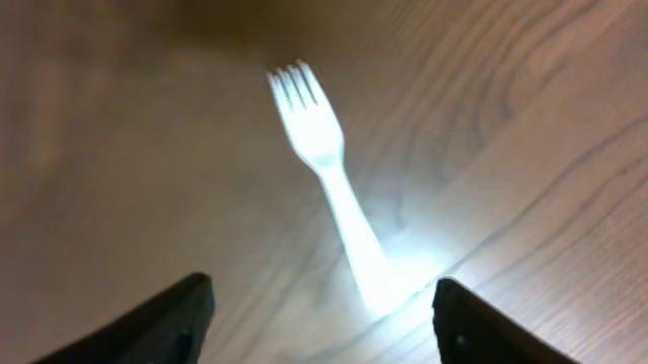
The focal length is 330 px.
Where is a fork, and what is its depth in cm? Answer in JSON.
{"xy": [314, 130], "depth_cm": 18.0}
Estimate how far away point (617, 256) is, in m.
0.213
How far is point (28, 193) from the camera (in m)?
0.186
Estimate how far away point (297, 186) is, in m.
0.191
